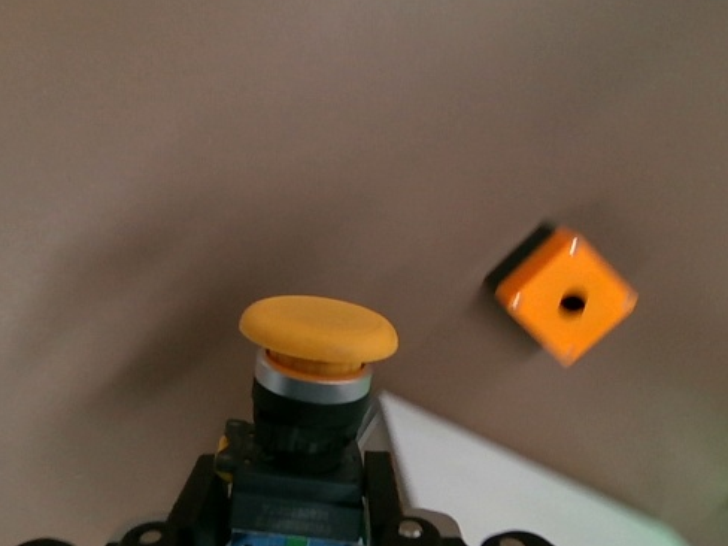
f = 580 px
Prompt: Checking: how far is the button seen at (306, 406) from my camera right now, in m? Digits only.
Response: 0.135

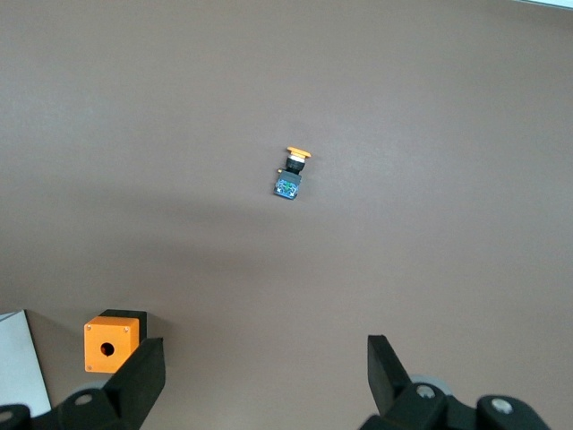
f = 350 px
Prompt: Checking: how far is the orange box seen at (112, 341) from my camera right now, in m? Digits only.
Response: 0.525

